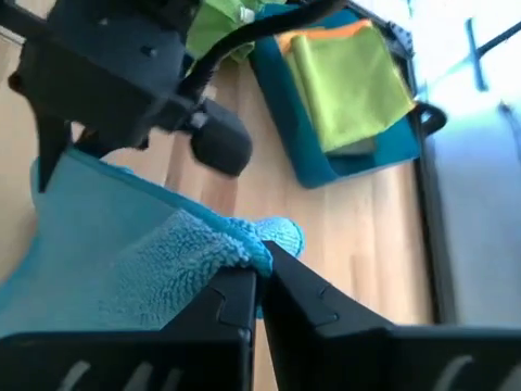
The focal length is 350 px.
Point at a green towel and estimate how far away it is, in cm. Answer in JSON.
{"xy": [348, 83], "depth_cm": 46.1}
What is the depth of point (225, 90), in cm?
47.5
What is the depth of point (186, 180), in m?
0.406
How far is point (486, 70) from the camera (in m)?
2.829
